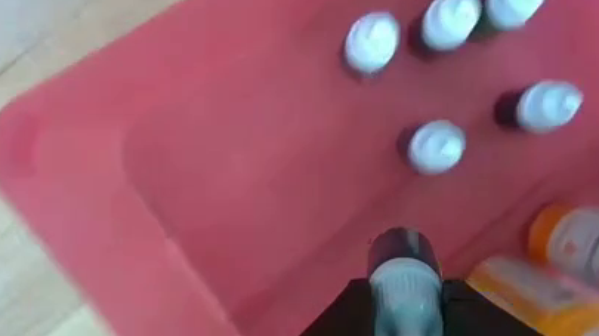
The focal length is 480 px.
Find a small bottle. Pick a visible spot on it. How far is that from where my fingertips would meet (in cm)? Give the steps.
Where the fingertips would meet: at (415, 307), depth ≈ 10.9 cm
Small bottle: at (534, 110), depth ≈ 18.2 cm
Ahead = object depth - fingertip depth = 18.2 - 10.9 = 7.3 cm
Right of the fingertips ≈ 5.2 cm
Down from the fingertips ≈ -6.2 cm
Total distance = sqrt(ahead^2 + right^2 + down^2) = sqrt(7.3^2 + 5.2^2 + (-6.2)^2) = 10.9 cm
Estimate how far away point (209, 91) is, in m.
0.197
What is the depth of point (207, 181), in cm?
20.3
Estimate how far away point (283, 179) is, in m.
0.208
